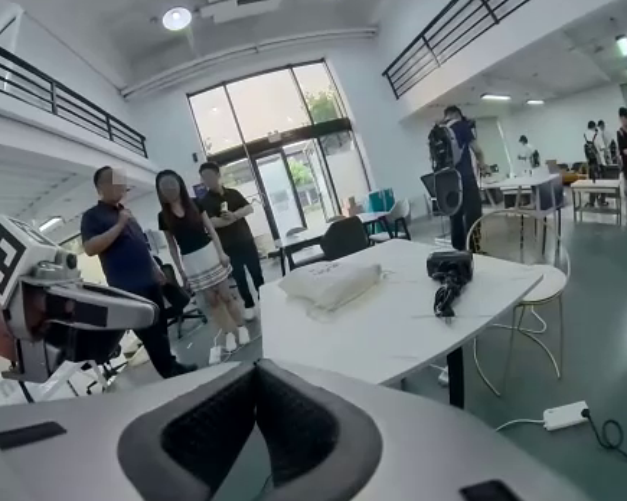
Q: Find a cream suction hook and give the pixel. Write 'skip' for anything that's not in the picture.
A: skip
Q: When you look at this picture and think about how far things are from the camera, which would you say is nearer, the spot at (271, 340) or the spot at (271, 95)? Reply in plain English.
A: Of the spot at (271, 340) and the spot at (271, 95), nearest the camera position is the spot at (271, 340).
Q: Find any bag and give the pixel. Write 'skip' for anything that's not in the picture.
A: (332, 284)
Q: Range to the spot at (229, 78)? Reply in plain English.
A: From the viewpoint of this photo, the spot at (229, 78) is 13.7 feet away.
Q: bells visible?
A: No.
